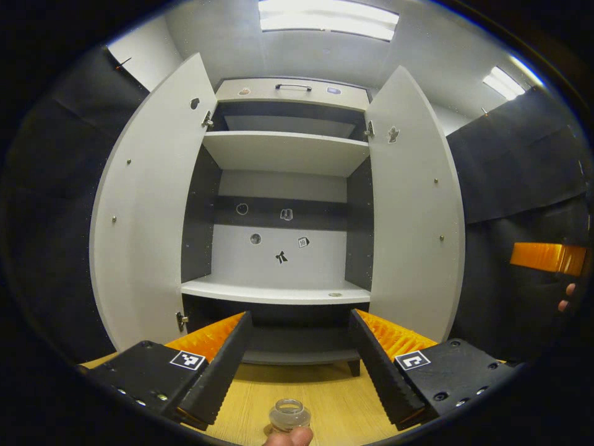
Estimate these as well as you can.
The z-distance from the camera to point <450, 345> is 2 inches.
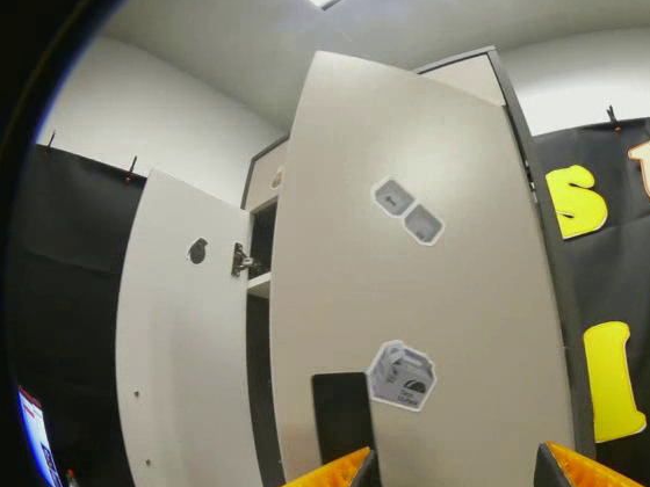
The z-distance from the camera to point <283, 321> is 8 inches.
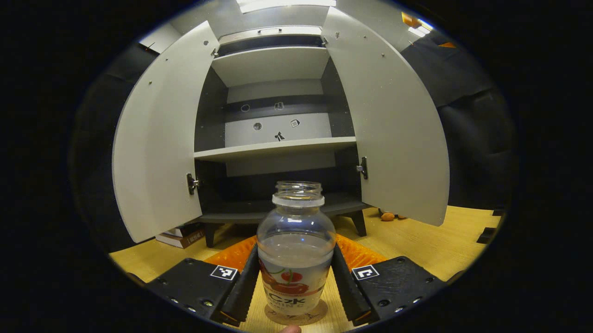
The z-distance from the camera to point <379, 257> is 3 inches.
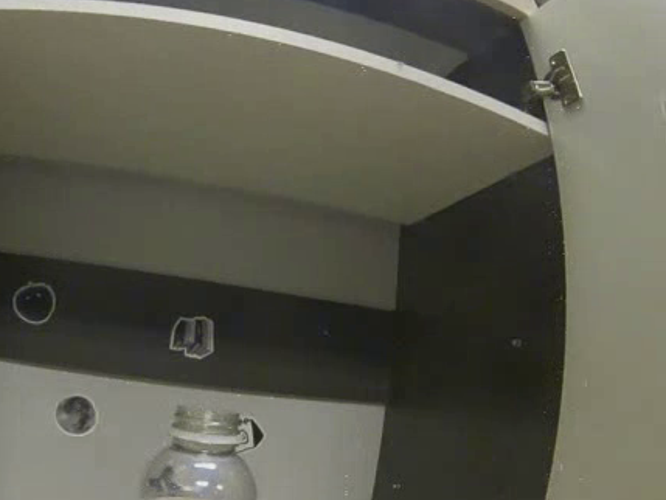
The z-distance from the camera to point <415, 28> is 17 inches.
